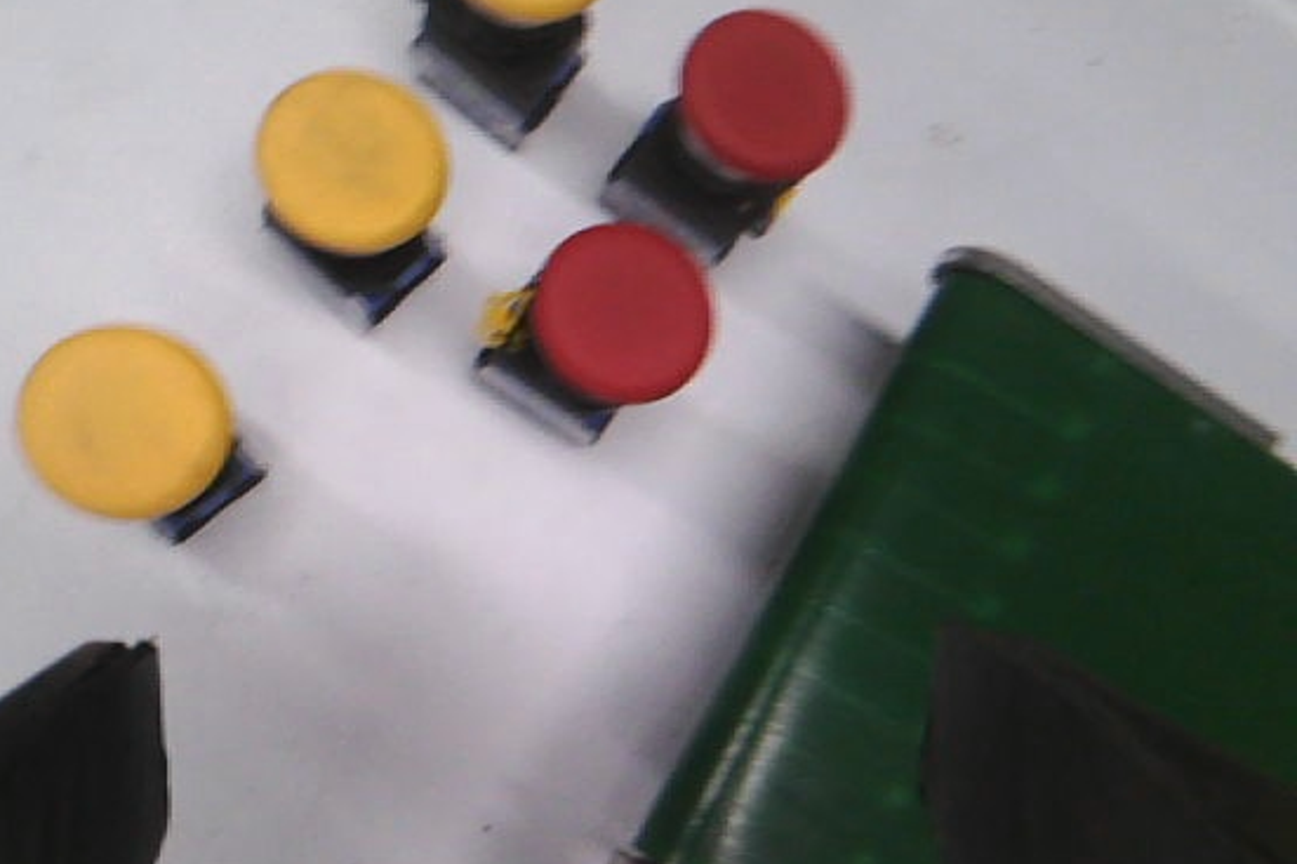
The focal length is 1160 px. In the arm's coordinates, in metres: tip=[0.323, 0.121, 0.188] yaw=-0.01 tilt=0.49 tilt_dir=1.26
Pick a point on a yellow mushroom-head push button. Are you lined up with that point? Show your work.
Yellow mushroom-head push button: at (500, 45)
Going straight down, the gripper lands at: (406, 656)
Offset right in the picture ≈ 0.012 m
Offset up in the picture ≈ 0.142 m
Picture right, in the arm's axes = (cos(yaw), sin(yaw)) = (cos(-0.01), sin(-0.01)) = (1.000, -0.010)
Picture up, in the arm's axes = (-sin(yaw), cos(yaw)) = (0.010, 1.000)
Move = offset right × picture right + offset up × picture up = 0.012 × (1.000, -0.010) + 0.142 × (0.010, 1.000) = (0.013, 0.142) m
Goal = tip + move = (0.323, 0.121) + (0.013, 0.142) = (0.336, 0.263) m
Distance to move = √(0.013² + 0.142²) = 0.143 m
Lined up (within 0.02 m)? 0.143 ≥ 0.02, so no
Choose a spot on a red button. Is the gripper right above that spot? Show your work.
Red button: at (620, 316)
Going straight down, the gripper lands at: (406, 656)
Offset right in the picture ≈ 0.033 m
Offset up in the picture ≈ 0.073 m
Picture right, in the arm's axes = (cos(yaw), sin(yaw)) = (cos(-0.01), sin(-0.01)) = (1.000, -0.010)
Picture up, in the arm's axes = (-sin(yaw), cos(yaw)) = (0.010, 1.000)
Move = offset right × picture right + offset up × picture up = 0.033 × (1.000, -0.010) + 0.073 × (0.010, 1.000) = (0.034, 0.073) m
Goal = tip + move = (0.323, 0.121) + (0.034, 0.073) = (0.357, 0.194) m
Distance to move = √(0.034² + 0.073²) = 0.081 m
Lined up (within 0.02 m)? 0.081 ≥ 0.02, so no
